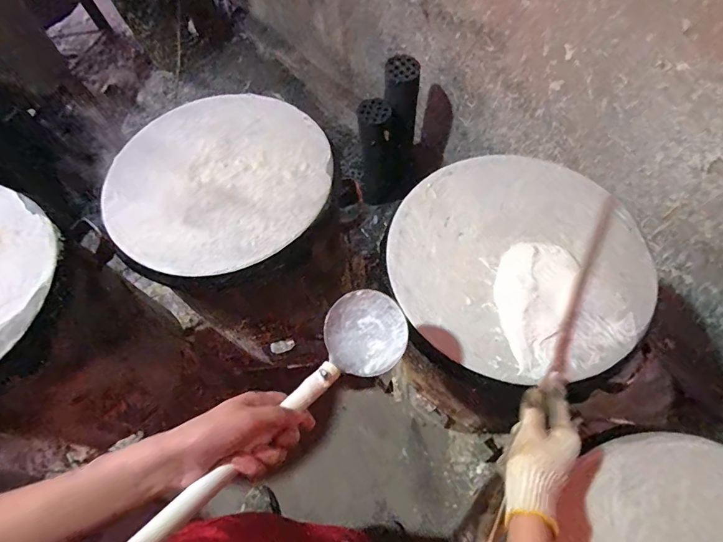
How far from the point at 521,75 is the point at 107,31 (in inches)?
65.42

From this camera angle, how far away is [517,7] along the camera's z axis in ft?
3.309

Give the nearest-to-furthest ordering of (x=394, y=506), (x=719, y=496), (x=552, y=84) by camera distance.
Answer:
(x=719, y=496) → (x=552, y=84) → (x=394, y=506)

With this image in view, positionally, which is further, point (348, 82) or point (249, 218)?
point (348, 82)

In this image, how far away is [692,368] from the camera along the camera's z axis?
121.6 cm

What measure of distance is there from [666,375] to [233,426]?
4.360ft

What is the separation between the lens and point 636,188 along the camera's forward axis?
1.038 metres

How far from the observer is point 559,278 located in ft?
1.909

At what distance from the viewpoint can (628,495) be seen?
1.607ft

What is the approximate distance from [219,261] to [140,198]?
181 millimetres

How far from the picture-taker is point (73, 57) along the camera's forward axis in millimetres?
1893

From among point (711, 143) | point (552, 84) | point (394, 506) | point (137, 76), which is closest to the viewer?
point (711, 143)

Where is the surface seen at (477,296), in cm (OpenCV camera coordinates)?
(16.0, 3.6, 59.5)

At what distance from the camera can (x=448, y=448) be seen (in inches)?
48.70

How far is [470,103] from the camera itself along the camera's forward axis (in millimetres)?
1274

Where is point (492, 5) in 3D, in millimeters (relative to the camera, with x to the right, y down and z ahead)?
(319, -648, 1050)

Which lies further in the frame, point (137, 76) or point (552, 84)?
point (137, 76)

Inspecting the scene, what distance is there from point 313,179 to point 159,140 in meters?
0.290

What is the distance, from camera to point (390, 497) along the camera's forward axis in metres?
1.182

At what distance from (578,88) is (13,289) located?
1167mm

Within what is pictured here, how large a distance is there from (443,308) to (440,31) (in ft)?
3.091

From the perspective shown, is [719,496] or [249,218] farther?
[249,218]

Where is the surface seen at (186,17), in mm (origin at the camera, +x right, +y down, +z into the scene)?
(-668, -967, 1644)
